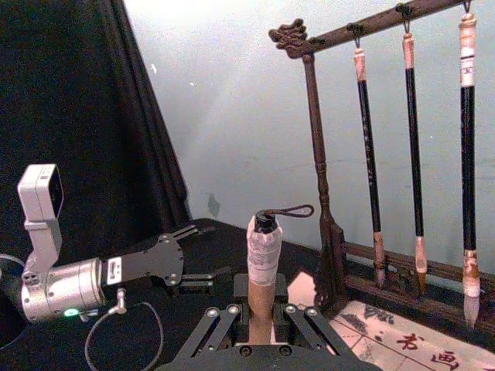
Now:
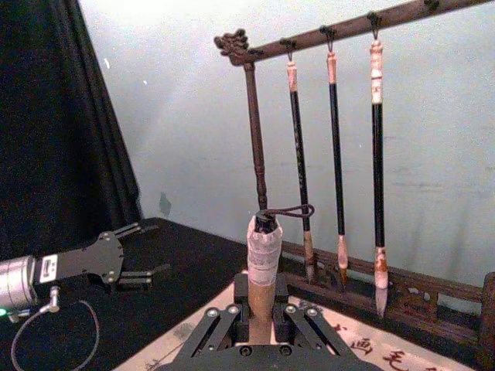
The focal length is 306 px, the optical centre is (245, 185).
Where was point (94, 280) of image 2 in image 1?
[157, 282]
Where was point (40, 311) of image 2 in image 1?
[109, 312]
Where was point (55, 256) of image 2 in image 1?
[119, 259]
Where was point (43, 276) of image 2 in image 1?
[110, 278]
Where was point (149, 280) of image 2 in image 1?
[211, 283]
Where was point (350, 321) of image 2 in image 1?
[430, 332]
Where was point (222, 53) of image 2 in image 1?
[277, 46]
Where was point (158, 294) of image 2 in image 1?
[215, 296]
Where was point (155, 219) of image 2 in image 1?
[203, 220]
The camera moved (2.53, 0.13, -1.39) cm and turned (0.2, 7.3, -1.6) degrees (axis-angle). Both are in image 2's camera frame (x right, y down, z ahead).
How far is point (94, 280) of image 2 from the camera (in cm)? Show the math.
Same point in image 1: (157, 282)
Lens distortion: small
Without the rotation = (157, 282) rotated by (-0.2, -7.3, 1.6) degrees = (110, 285)
Shift in x = 110 − 94 = 16 px
Pixels from centre = 110 − 245 = -135 px
Depth = (focal length × move right − pixels from centre × move ahead) / shift = (306 × 2.53 − (-135) × (-1.39)) / 16 = (774.18 − 187.65) / 16 = 586.53 / 16 = 36.7 cm
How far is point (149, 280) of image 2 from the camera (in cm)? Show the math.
Same point in image 1: (211, 283)
Lens distortion: small
Without the rotation = (211, 283) rotated by (-0.2, -7.3, 1.6) degrees = (168, 285)
Shift in x = 168 − 149 = 19 px
Pixels from centre = 168 − 245 = -77 px
Depth = (focal length × move right − pixels from centre × move ahead) / shift = (306 × 2.53 − (-77) × (-1.39)) / 19 = (774.18 − 107.03) / 19 = 667.15 / 19 = 35.1 cm
